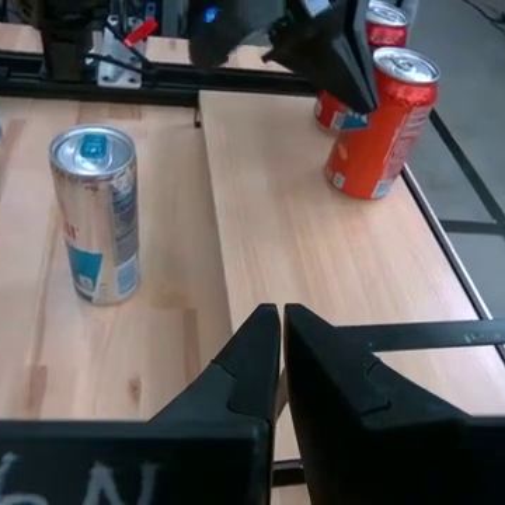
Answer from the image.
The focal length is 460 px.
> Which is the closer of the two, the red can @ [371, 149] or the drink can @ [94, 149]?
The drink can.
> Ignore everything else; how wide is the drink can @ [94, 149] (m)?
I'd estimate 0.048 metres.
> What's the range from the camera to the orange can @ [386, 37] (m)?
0.410 metres, roughly.
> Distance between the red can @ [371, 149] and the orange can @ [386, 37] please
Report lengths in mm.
roughly 111 millimetres
